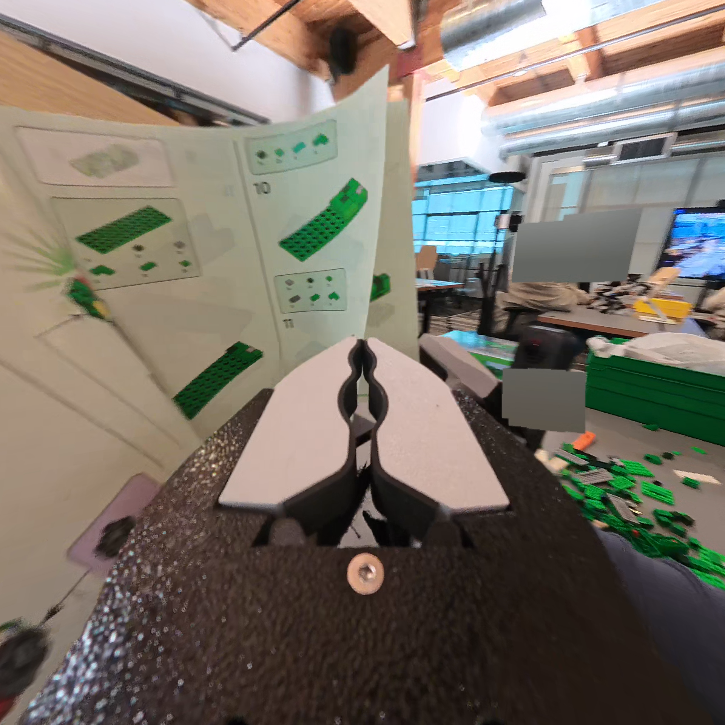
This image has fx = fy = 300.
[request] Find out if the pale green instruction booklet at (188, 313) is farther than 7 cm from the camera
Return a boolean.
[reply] True
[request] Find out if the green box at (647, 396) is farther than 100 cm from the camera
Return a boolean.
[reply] False
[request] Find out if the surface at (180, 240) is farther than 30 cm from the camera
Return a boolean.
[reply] False
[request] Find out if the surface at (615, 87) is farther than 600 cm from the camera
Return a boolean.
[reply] False
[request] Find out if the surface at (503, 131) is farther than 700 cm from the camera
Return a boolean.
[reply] False
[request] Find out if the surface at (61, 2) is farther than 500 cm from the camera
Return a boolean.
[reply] False
